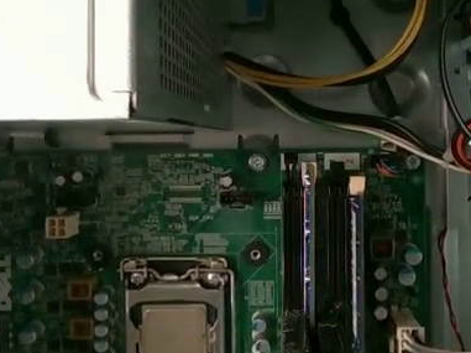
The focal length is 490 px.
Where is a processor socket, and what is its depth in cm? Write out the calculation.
Pixel: (179, 297)
Endpoints: (125, 324), (234, 319)
Size in pixels = sqrt((234 - 125)^2 + (324 - 319)^2) = 109 px
True size ≈ 5.1 cm
Depth = focal length * true size / size in pixels = 490 * 5.1 / 109 = 22.9 cm
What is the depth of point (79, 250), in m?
0.23
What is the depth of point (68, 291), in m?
0.22
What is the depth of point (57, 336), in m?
0.23
